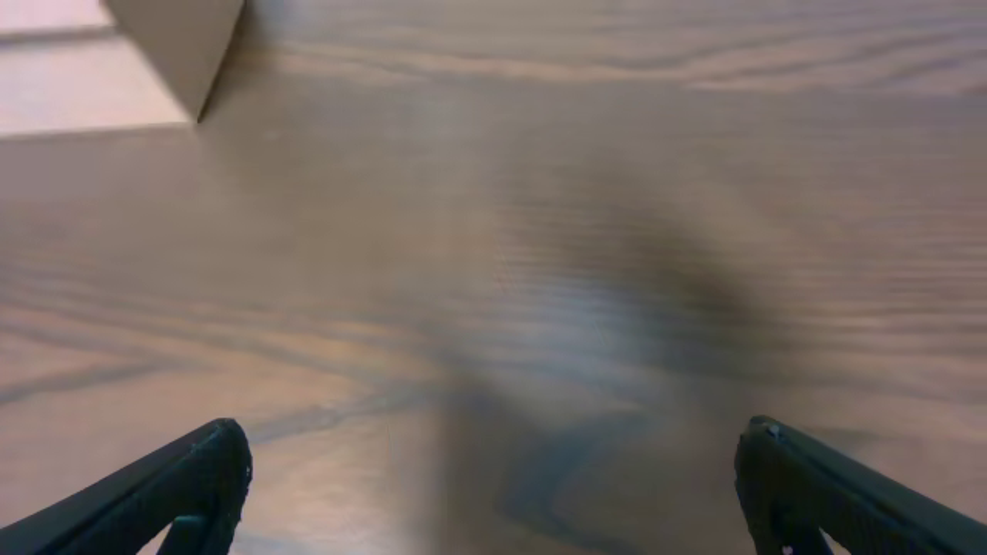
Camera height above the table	19 centimeters.
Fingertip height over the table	9 centimeters.
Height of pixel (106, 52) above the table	5 centimeters.
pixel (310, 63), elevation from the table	0 centimeters.
